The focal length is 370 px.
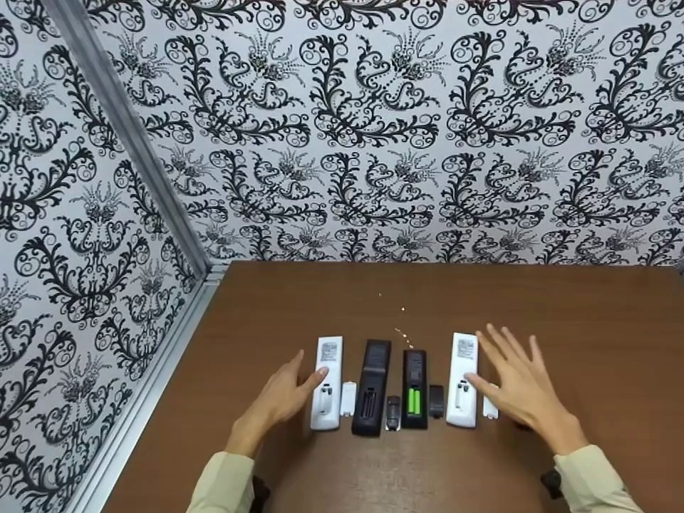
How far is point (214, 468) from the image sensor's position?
473 mm

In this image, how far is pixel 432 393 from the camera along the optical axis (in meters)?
0.666

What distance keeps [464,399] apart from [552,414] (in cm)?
18.3

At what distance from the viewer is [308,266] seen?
96.5cm

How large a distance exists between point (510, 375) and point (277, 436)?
15.82 inches

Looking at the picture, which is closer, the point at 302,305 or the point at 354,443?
the point at 354,443

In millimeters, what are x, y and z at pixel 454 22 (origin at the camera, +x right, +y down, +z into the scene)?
(164, -342, 526)

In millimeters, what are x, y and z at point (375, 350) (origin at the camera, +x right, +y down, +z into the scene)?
(67, 187, 736)

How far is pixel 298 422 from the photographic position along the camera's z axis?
670 millimetres

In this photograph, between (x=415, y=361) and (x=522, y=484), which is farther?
(x=415, y=361)

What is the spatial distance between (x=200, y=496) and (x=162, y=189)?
2.082 feet

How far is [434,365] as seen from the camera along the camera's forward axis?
2.311 feet

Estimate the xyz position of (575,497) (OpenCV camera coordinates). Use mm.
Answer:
(277, 287, 417)

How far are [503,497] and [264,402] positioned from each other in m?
0.379

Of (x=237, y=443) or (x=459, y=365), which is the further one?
(x=459, y=365)

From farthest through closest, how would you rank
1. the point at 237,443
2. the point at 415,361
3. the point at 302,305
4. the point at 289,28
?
the point at 302,305, the point at 415,361, the point at 289,28, the point at 237,443

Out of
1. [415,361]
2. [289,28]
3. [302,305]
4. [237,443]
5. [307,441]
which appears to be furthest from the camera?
[302,305]

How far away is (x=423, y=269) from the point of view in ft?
2.955

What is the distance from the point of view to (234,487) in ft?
1.506

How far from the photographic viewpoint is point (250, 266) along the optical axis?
3.257ft

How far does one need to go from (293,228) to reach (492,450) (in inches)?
24.10

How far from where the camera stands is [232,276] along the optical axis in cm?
97.6

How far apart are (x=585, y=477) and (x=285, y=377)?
0.420 m
